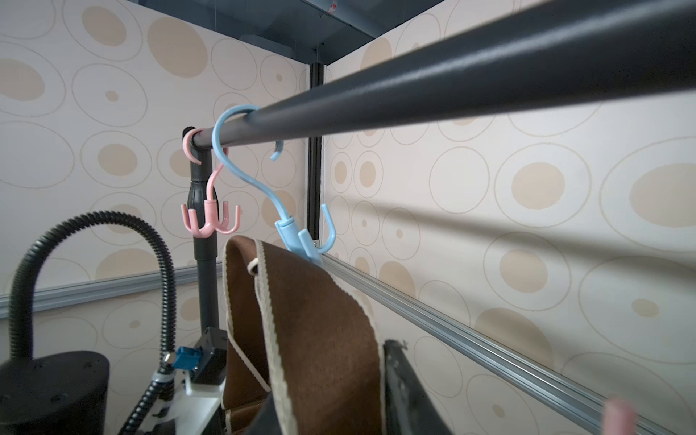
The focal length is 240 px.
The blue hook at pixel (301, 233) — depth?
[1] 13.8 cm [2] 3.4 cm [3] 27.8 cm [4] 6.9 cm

[1] 13.8 cm

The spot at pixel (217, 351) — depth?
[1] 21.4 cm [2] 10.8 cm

[1] 21.4 cm

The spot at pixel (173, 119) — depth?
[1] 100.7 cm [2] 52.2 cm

[2] 52.2 cm

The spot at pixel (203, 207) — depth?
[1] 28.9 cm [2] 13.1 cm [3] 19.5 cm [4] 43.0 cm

[1] 28.9 cm

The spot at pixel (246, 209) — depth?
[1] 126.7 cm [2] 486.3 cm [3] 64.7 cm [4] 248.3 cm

[3] 64.7 cm

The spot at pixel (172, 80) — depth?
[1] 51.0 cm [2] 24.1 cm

[1] 51.0 cm

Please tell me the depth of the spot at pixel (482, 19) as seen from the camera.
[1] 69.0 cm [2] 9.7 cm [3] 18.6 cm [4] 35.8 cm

[4] 35.8 cm

